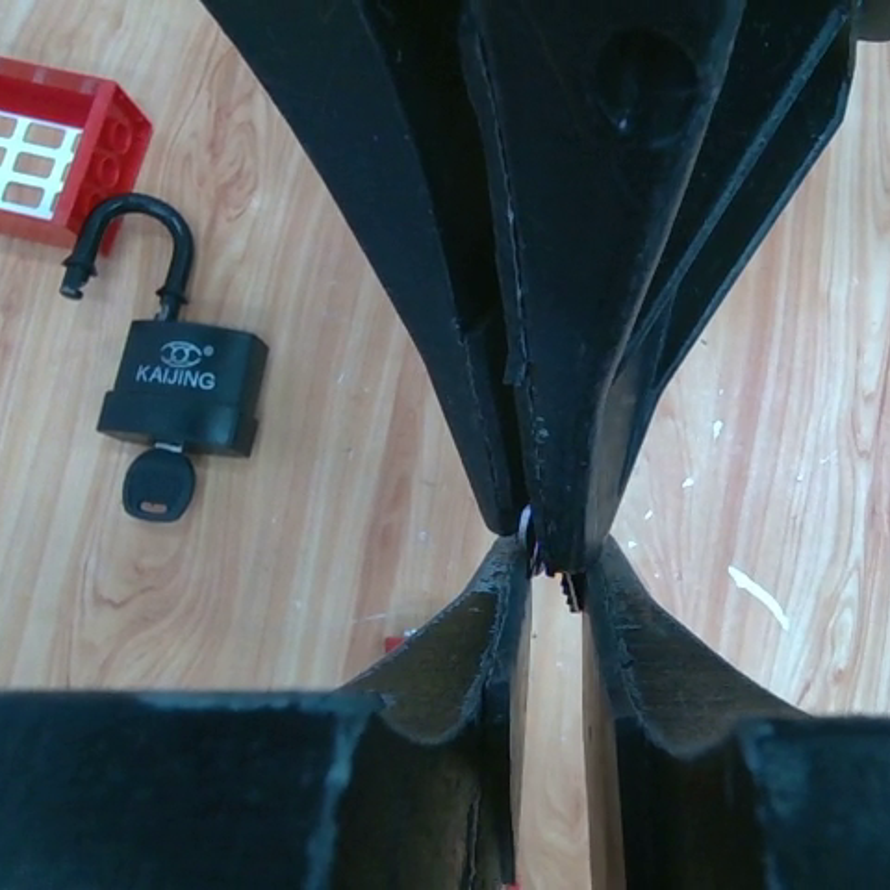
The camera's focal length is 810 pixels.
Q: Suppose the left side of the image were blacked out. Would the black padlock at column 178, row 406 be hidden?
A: yes
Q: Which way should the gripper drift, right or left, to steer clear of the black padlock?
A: right
